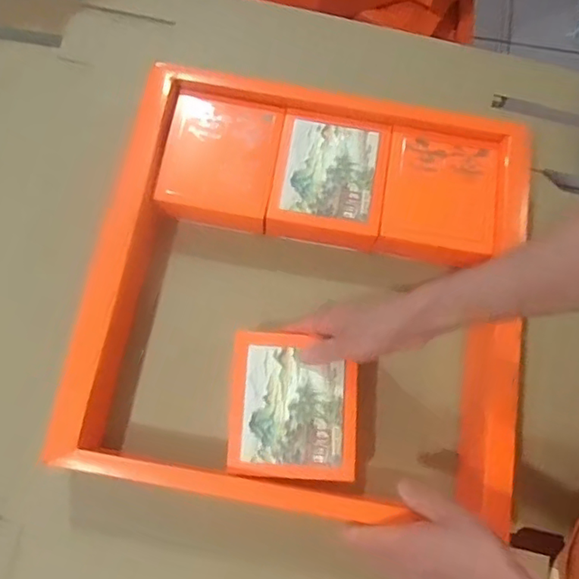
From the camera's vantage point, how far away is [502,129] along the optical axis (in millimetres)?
582

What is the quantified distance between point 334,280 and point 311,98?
0.191 meters

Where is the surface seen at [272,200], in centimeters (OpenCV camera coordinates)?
(-1.7, -8.8, 56.1)

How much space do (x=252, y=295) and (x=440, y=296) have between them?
0.741ft

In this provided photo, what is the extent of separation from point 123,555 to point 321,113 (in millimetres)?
475

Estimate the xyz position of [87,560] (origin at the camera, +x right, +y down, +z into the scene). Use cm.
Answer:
(-18.7, 25.1, 52.4)

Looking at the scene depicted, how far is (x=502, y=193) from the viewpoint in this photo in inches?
22.36

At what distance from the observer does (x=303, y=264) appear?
603 millimetres

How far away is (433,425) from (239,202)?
29.3 centimetres

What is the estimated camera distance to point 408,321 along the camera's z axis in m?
0.452

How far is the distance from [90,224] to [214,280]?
0.188 meters

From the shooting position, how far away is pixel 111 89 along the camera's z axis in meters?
0.685

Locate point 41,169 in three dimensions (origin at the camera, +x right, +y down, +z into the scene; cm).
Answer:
(-29.0, -14.1, 66.1)

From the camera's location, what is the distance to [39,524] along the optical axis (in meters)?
0.530

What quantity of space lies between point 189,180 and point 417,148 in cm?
23.6

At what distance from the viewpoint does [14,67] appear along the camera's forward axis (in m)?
0.670

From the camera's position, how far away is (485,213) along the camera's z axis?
1.845 feet

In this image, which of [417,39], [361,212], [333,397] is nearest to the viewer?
[333,397]

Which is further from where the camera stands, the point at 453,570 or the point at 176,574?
the point at 176,574

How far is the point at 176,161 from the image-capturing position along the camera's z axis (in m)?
0.569

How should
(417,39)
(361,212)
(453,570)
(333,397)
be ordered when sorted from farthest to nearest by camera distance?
(417,39), (361,212), (333,397), (453,570)

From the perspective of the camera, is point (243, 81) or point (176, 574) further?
point (243, 81)
